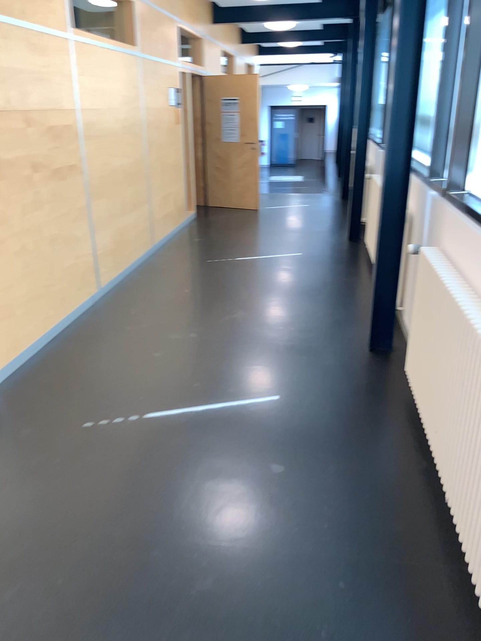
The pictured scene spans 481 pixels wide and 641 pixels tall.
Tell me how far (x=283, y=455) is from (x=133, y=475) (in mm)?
713

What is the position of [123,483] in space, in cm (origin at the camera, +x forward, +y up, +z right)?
(239, -76, -52)

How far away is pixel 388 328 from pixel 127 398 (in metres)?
1.79

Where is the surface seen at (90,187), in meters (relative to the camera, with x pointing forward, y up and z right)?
(4.47, 1.05, -1.25)

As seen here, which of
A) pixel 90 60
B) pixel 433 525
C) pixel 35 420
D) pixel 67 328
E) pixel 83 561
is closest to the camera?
pixel 83 561

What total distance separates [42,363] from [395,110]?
274 centimetres

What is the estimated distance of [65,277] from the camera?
410 centimetres

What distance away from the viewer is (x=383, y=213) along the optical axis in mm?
3441

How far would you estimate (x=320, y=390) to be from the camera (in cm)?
314

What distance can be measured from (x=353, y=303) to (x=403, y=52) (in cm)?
201

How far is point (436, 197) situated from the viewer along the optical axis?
2971mm

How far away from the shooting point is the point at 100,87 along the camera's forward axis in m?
4.55

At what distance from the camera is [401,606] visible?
1.78 metres

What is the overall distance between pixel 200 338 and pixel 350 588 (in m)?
2.27

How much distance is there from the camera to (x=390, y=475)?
2.41 m

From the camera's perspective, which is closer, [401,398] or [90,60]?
[401,398]

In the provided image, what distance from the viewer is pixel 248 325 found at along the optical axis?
13.4 ft

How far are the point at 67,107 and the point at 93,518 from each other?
3069 millimetres

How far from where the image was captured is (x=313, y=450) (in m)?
2.60

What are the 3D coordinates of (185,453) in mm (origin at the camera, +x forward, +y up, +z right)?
(2604, -682, -264)

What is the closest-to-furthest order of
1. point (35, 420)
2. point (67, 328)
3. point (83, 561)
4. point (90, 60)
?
point (83, 561) → point (35, 420) → point (67, 328) → point (90, 60)

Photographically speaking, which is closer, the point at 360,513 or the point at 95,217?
the point at 360,513

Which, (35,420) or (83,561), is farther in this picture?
(35,420)
